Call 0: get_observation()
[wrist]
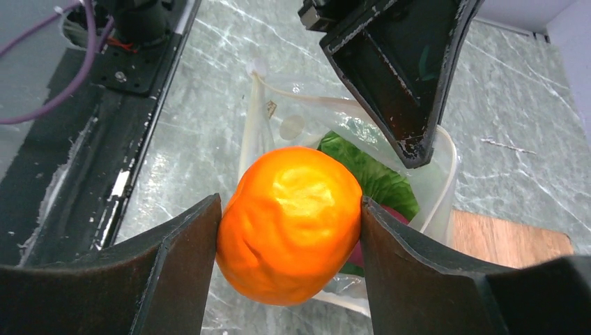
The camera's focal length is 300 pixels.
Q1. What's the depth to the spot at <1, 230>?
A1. 300 mm

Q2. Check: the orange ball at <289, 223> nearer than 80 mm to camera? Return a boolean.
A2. False

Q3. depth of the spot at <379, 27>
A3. 152 mm

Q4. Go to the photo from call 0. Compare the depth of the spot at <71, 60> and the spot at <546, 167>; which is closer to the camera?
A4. The spot at <71, 60>

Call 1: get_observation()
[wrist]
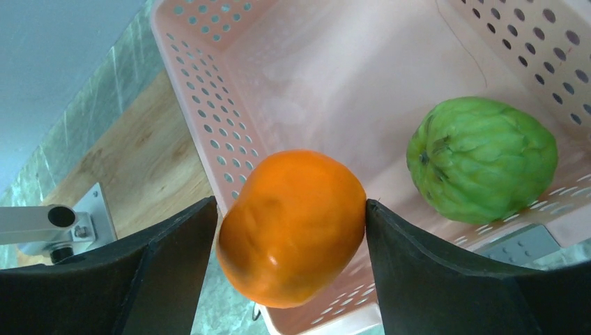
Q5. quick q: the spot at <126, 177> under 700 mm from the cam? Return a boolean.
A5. True

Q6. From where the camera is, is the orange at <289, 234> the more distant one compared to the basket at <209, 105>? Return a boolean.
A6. False

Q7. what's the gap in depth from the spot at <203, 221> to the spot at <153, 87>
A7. 242 mm

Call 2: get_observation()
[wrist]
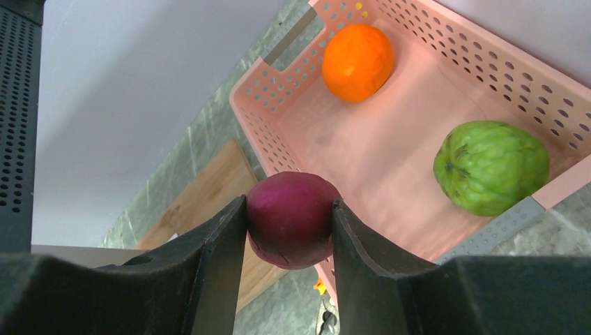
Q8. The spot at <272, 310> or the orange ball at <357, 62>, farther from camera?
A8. The spot at <272, 310>

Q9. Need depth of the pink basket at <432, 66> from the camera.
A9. 317 mm

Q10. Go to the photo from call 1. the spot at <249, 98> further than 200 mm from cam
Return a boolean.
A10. True

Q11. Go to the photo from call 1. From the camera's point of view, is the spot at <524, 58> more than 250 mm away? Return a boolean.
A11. False

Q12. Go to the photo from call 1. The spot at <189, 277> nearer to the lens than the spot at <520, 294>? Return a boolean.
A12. False

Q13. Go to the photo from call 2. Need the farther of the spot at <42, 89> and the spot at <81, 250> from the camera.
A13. The spot at <42, 89>

